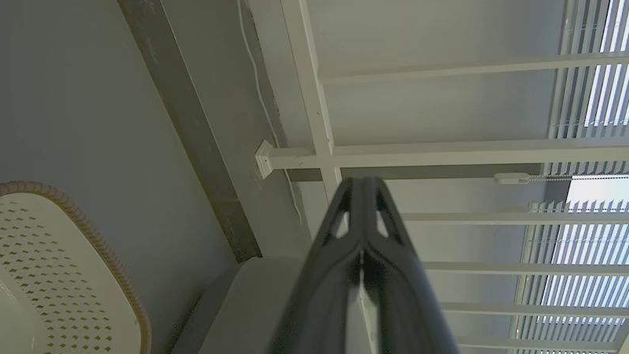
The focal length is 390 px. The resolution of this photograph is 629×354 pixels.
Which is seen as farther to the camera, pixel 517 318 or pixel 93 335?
pixel 517 318

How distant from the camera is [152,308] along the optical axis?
27.16 inches

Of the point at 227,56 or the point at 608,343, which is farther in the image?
the point at 608,343

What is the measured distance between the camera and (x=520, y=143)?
777 millimetres

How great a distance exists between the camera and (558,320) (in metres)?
1.236

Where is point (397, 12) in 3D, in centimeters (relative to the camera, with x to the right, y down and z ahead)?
(19.8, -39.2, 88.4)

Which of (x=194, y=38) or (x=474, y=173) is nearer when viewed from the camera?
(x=194, y=38)

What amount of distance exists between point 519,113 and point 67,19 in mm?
980

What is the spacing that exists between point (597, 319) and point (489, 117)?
808 millimetres

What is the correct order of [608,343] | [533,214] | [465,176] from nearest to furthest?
[533,214] < [465,176] < [608,343]

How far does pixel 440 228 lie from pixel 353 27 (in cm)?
66.8

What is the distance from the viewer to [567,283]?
3.675 feet

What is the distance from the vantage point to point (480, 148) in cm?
79.6

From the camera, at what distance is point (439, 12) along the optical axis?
0.862 m

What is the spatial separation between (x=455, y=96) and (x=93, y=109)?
31.91 inches

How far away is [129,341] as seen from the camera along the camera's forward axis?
475mm

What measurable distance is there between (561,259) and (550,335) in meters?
0.431

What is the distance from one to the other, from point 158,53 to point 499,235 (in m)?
1.047

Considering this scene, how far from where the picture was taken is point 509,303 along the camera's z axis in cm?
125.4

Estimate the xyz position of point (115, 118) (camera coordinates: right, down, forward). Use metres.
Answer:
(-0.310, -0.093, 0.616)

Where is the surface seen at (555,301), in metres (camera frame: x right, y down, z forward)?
(0.783, 0.408, 1.178)

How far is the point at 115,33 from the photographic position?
617mm

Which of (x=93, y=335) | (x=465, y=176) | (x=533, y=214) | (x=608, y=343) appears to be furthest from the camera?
(x=608, y=343)
